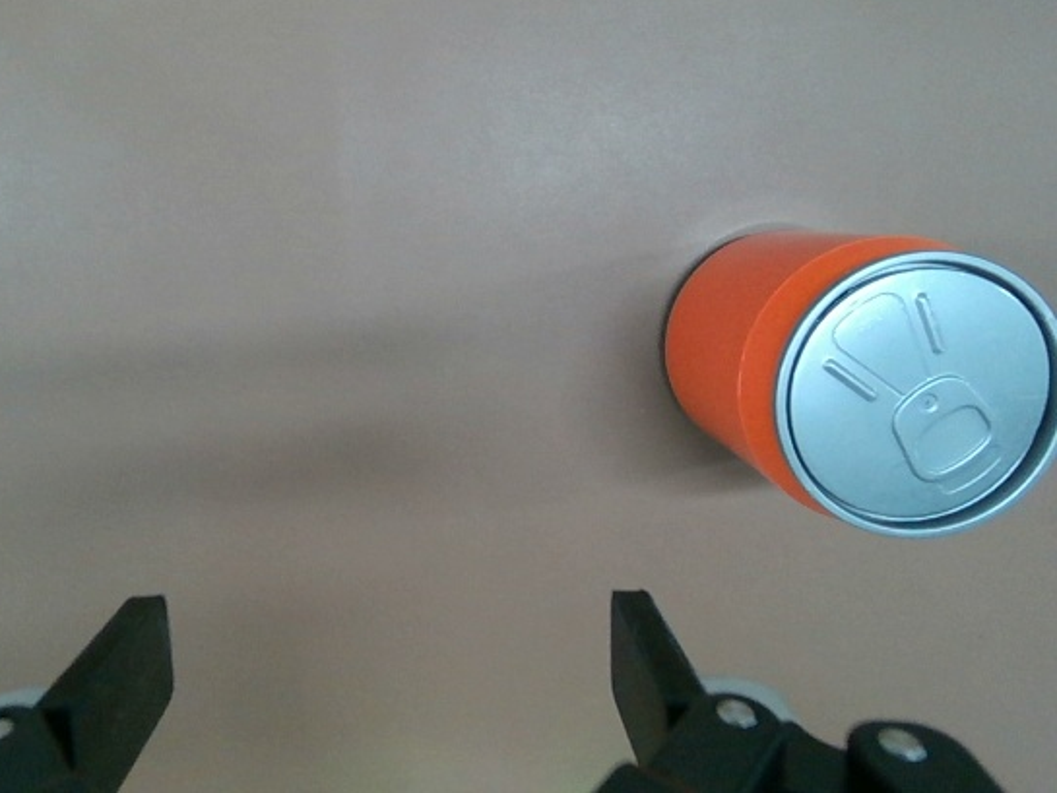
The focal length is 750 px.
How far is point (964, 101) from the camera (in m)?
0.582
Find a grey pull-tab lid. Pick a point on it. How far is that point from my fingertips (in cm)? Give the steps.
Where the fingertips would meet: at (391, 603), depth ~ 16.4 cm
Grey pull-tab lid: at (916, 396), depth ~ 41.8 cm
Ahead = object depth - fingertip depth = 41.8 - 16.4 = 25.4 cm
Right of the fingertips ~ 27.7 cm
Down from the fingertips ~ -2.3 cm
Distance = sqrt(ahead**2 + right**2 + down**2) = sqrt(25.4**2 + 27.7**2 + (-2.3)**2) = 37.7 cm
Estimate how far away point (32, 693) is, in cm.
69.3
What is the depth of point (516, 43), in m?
0.586
